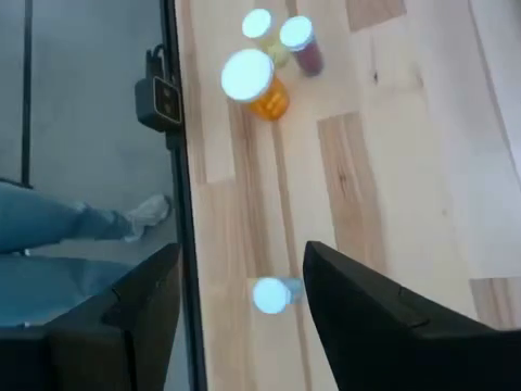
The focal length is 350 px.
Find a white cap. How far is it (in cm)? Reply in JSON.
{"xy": [249, 70], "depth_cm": 29.3}
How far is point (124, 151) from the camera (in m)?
1.388
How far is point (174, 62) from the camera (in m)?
0.417
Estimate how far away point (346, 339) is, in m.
0.077
